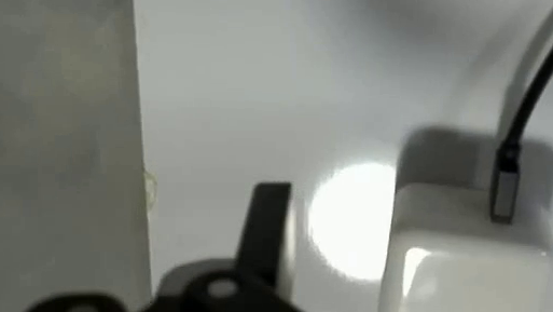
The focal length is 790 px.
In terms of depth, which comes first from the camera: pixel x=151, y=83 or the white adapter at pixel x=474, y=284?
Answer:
the white adapter at pixel x=474, y=284
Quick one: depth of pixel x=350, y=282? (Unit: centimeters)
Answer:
roughly 25.5 cm
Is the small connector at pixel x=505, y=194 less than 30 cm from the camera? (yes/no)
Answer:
yes
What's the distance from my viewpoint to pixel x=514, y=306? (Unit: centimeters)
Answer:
roughly 20.7 cm
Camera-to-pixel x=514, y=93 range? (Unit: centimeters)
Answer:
roughly 21.5 cm
